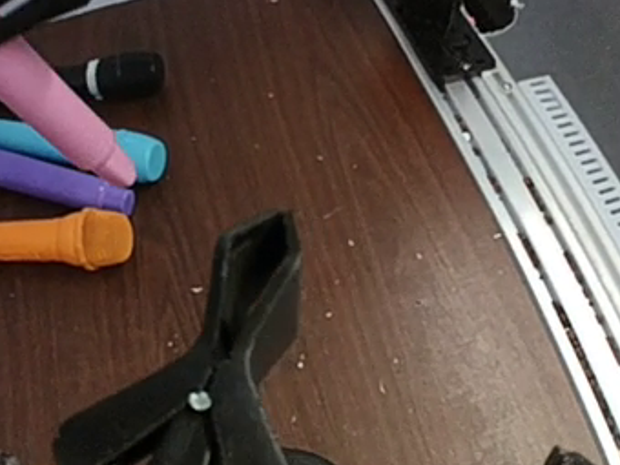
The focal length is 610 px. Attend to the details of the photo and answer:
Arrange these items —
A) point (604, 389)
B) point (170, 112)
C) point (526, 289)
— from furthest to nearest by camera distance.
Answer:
point (170, 112), point (526, 289), point (604, 389)

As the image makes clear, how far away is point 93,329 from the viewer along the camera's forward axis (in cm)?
46.0

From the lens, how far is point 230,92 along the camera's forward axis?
1.903 feet

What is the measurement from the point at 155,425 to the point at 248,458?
0.064ft

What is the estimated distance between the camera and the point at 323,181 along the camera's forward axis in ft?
1.716

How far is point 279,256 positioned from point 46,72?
0.250 meters

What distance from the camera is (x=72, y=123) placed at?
13.84 inches

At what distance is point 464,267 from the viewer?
1.561 feet

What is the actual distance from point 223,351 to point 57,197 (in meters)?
0.427

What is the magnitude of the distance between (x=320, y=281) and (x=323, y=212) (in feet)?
0.208

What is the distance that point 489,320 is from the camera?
45.2 centimetres

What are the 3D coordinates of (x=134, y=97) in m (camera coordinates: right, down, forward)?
(-0.174, -0.132, 0.581)

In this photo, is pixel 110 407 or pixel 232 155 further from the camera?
pixel 232 155

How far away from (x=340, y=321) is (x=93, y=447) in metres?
0.354

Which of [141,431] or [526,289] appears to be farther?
[526,289]

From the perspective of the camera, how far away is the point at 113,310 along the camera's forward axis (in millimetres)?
467

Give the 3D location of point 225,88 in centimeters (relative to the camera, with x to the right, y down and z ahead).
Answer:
(-8.2, -14.0, 58.2)

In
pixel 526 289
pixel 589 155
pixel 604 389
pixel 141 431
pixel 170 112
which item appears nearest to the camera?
pixel 141 431

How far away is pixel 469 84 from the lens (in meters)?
0.571

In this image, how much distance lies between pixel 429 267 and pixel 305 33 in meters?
0.290

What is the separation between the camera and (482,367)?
433mm

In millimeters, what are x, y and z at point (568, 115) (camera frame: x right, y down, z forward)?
(248, -108, 547)

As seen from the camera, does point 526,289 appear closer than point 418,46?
Yes
